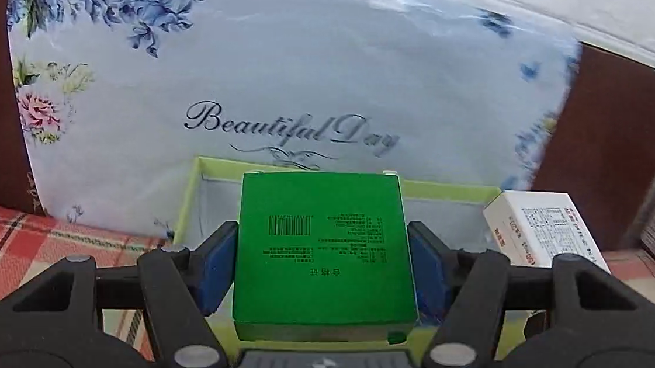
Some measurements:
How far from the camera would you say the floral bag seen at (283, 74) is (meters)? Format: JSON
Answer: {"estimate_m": 0.326}
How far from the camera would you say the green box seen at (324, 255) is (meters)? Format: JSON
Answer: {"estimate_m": 0.132}
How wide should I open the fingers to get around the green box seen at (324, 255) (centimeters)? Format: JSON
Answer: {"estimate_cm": 5.5}
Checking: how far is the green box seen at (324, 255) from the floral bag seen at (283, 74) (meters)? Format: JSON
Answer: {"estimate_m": 0.212}
